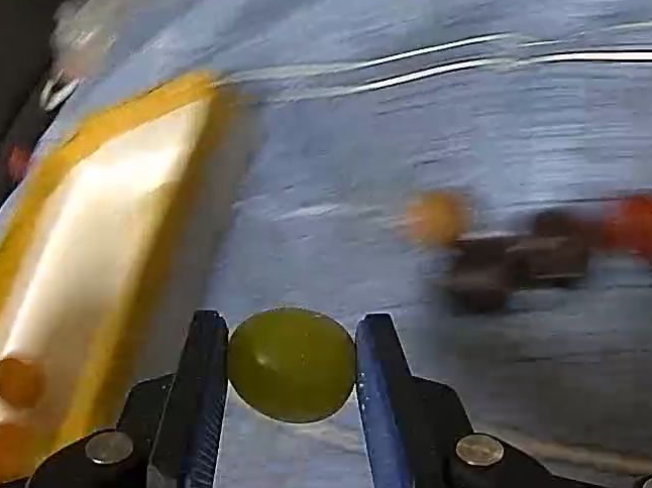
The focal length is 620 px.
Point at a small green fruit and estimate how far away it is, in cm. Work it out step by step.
Location: (292, 366)
Edge pixels: (286, 423), (297, 307)
Apparent size = sqrt((297 - 286)^2 + (423 - 307)^2) = 117 px
True size: about 2.3 cm
Distance = focal length * true size / apparent size = 620 * 2.3 / 117 = 12.2 cm
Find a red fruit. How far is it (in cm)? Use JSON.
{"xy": [648, 227], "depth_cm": 15.3}
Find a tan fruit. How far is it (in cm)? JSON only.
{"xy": [438, 218], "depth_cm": 20.1}
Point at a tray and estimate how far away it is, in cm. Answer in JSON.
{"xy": [103, 129], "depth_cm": 37.6}
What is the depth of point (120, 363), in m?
0.23
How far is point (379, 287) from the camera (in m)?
0.22
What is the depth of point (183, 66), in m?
0.41
